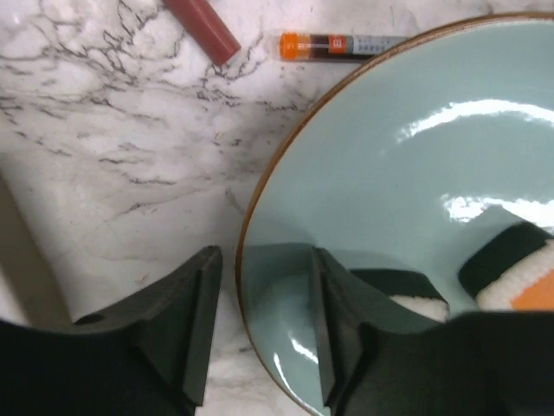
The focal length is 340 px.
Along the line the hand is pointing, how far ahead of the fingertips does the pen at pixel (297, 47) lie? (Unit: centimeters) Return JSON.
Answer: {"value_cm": 5.2}
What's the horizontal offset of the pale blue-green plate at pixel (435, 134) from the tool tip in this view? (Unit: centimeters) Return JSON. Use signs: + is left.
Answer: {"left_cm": -6.5}
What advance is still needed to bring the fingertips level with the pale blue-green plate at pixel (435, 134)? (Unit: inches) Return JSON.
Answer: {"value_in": 0.9}
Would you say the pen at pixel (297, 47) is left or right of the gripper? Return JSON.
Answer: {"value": "right"}
